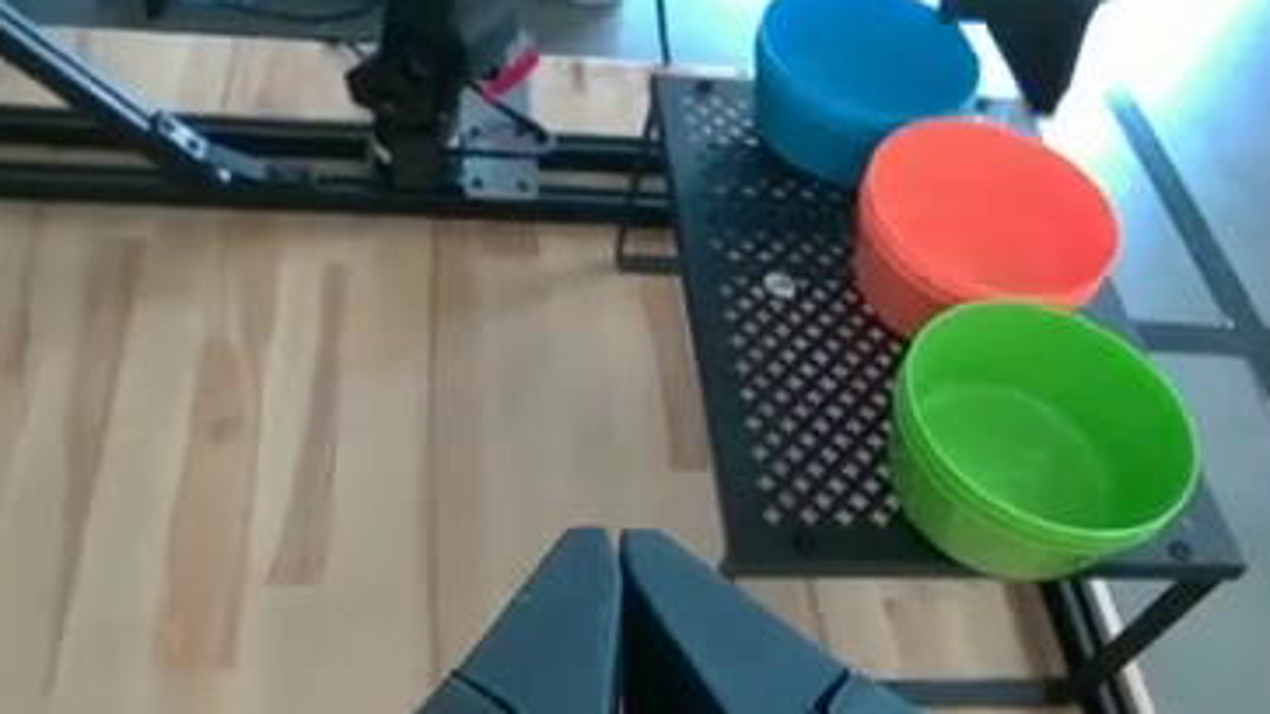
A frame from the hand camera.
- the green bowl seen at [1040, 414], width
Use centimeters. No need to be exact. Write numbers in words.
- twelve centimetres
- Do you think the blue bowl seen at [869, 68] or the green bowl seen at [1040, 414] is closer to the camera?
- the green bowl
